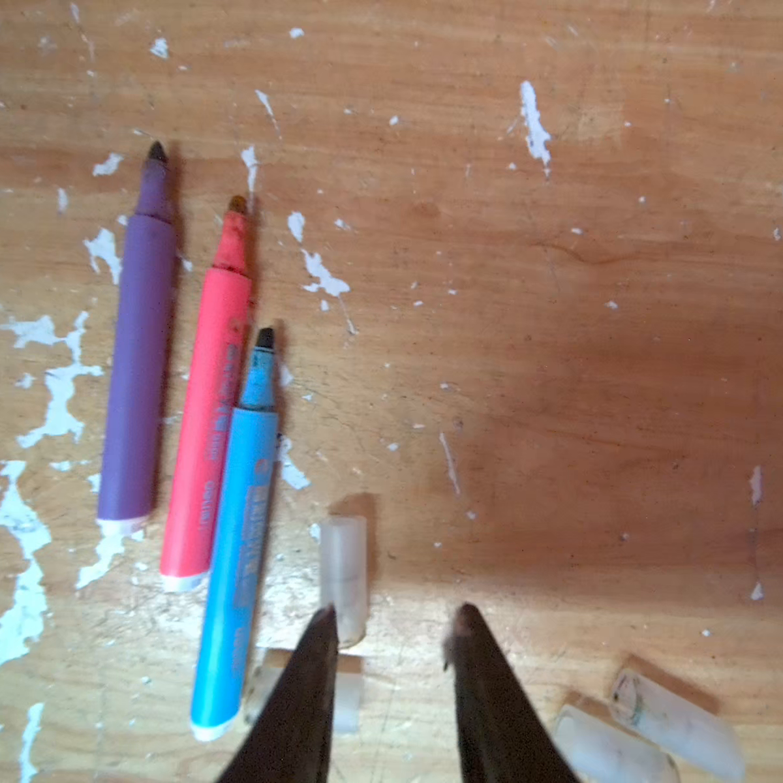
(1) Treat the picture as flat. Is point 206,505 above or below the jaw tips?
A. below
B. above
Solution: B.
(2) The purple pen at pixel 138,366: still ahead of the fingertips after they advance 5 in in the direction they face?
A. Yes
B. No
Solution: B.
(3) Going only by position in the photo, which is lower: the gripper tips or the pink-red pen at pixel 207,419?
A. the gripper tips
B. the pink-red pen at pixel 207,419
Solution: A.
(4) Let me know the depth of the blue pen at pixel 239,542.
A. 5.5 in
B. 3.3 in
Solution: A.
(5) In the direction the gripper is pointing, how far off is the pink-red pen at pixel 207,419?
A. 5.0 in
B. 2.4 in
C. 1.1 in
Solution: B.
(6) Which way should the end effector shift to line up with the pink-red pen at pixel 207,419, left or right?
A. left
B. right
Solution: A.
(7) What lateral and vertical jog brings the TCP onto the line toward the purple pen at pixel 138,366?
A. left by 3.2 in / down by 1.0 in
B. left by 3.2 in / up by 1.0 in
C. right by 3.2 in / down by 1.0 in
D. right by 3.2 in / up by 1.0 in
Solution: B.
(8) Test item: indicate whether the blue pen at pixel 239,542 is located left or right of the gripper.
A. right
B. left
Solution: B.
